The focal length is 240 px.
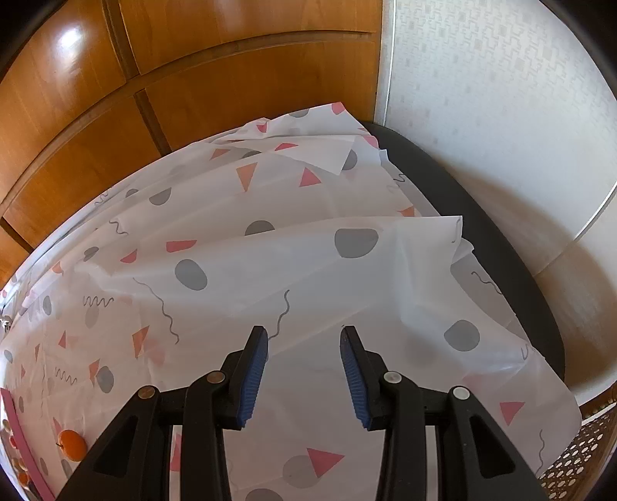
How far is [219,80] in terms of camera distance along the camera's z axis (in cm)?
24.1

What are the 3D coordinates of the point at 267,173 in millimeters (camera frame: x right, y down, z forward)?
(-41, -108, 252)

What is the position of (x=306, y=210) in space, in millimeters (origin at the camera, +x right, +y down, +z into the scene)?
(3, -62, 245)

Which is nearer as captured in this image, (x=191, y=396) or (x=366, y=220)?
(x=191, y=396)

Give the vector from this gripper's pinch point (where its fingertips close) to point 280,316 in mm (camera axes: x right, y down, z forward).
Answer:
(-20, 2, 59)

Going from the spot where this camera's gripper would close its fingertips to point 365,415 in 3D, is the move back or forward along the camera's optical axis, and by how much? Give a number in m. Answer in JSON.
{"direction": "back", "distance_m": 0.063}

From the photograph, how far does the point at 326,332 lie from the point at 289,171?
0.180 metres

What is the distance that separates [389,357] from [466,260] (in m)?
0.139

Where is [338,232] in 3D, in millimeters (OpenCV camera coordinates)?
(24, -25, 162)

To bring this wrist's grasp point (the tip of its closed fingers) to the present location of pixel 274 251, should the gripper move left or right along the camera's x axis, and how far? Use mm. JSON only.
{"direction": "left", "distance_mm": 22}

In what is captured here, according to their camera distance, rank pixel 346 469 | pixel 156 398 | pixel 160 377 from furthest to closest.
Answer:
pixel 160 377 → pixel 346 469 → pixel 156 398

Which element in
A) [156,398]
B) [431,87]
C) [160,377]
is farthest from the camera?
[431,87]

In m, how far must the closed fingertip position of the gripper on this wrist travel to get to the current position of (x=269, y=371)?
0.065

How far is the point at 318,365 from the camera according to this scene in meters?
0.170

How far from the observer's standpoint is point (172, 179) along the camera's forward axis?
28.7 cm

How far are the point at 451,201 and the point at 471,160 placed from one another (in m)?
0.087

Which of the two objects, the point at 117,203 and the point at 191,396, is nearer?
the point at 191,396

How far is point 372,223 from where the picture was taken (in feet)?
0.533

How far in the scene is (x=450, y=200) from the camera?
0.255m

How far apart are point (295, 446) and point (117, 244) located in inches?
11.36

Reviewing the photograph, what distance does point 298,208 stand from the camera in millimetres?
245

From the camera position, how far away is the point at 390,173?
274 millimetres

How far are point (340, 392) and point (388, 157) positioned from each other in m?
0.301

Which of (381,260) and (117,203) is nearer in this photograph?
(381,260)

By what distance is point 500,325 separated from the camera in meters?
0.161

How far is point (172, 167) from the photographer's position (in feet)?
0.974

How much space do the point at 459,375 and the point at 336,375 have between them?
0.107 m
